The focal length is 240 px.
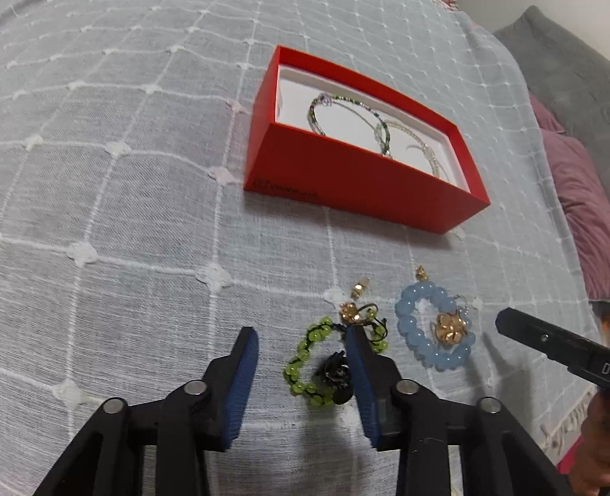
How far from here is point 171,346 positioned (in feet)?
0.375

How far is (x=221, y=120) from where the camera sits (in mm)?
181

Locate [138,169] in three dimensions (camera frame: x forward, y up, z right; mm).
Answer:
(139, 51, -99)

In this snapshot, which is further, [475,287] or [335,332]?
[475,287]

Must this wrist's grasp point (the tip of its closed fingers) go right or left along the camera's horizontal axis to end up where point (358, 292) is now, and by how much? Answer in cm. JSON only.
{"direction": "right", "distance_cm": 3.3}

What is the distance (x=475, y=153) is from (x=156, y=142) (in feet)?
1.408

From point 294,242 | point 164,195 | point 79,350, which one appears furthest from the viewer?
point 294,242

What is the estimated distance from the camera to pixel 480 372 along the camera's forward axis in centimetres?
18.2

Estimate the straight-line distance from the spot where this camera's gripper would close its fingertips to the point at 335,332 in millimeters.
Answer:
28

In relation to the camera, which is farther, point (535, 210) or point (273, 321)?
point (535, 210)

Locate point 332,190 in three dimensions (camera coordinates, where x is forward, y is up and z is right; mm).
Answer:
(172, 41, 17)

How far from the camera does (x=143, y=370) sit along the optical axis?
104mm

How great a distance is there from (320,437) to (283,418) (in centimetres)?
2.3

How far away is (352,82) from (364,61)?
23.5 centimetres

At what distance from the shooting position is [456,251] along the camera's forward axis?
0.229m

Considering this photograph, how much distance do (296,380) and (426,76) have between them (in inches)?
23.53

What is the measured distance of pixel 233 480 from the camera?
0.096 m

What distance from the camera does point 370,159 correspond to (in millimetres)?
146

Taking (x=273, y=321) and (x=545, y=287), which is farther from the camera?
(x=545, y=287)

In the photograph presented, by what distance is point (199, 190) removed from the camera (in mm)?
152

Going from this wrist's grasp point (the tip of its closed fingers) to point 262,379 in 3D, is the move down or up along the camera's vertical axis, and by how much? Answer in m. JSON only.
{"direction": "down", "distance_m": 0.025}

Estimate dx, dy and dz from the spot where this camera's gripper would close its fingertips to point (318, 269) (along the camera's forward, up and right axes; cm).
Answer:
(3.4, 2.6, 0.8)

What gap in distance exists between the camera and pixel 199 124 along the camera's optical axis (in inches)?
6.74

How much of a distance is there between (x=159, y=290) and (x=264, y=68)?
0.750 ft

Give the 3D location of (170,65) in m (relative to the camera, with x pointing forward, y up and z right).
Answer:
(0.186, 0.170, -0.121)

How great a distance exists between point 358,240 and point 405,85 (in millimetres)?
340

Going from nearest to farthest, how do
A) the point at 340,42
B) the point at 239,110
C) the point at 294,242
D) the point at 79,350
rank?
1. the point at 79,350
2. the point at 294,242
3. the point at 239,110
4. the point at 340,42
